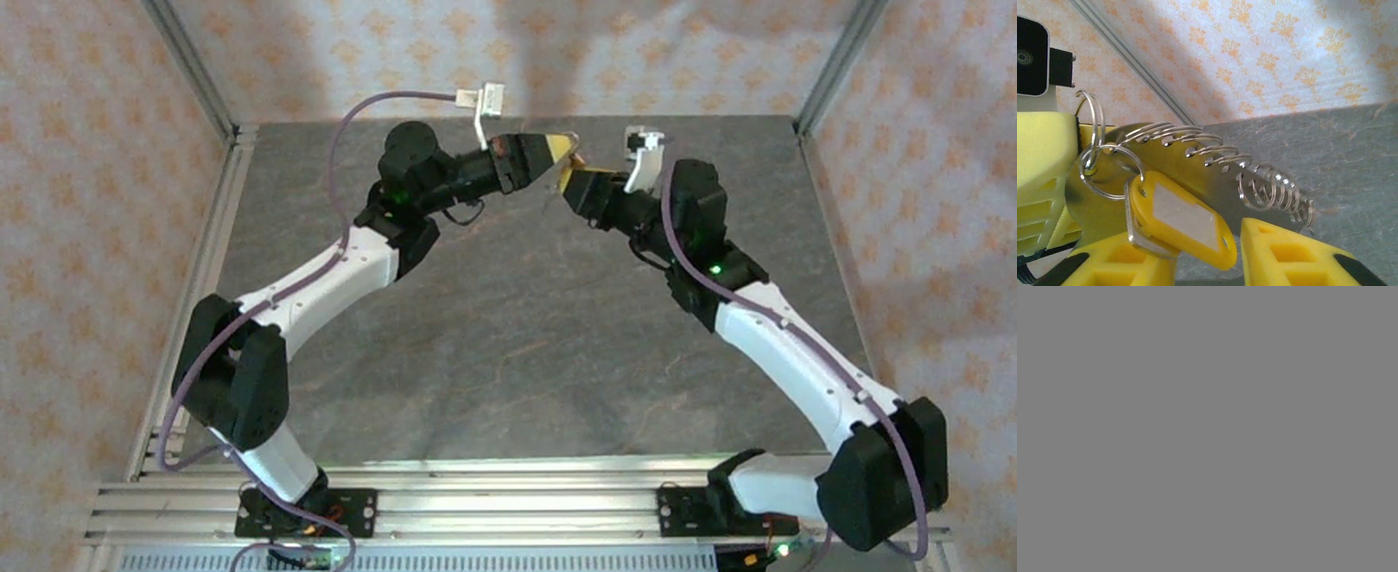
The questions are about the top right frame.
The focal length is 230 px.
Prompt: From what the wrist cam shows, up or down to be dead-on the key near (1178, 222)?
Response: Up.

Prompt: Give me the side offset to the metal plate near (1213, 179), measured from the fingertips.
Response: Right: 1 millimetre.

Prompt: Relative to the gripper, how far over to the left or right is the key near (1178, 222)?
Response: Left: 10 millimetres.

